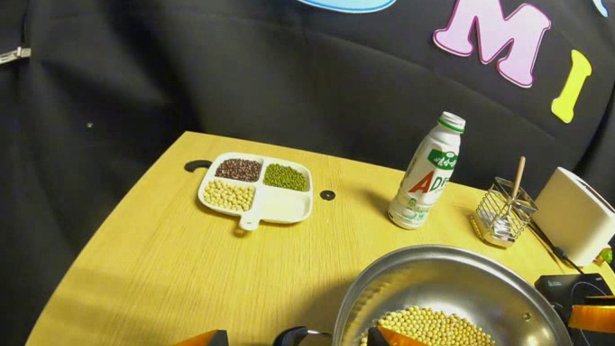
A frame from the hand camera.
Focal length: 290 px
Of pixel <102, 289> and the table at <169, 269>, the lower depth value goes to pixel <102, 289>.
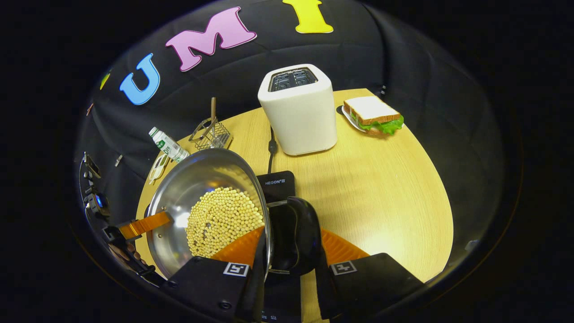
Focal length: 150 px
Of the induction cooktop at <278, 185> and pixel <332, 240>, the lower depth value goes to pixel <332, 240>.
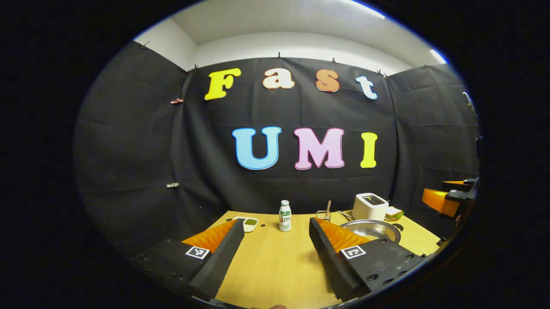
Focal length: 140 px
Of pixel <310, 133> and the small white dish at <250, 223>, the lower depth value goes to the small white dish at <250, 223>.
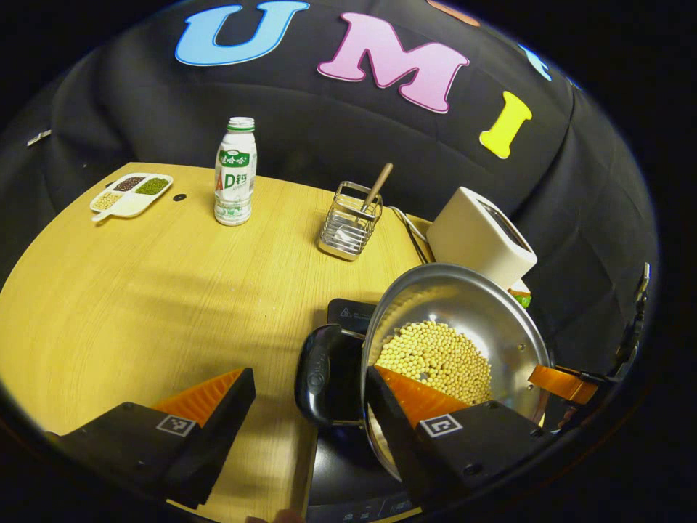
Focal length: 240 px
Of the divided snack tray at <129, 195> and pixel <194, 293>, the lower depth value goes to pixel <194, 293>.
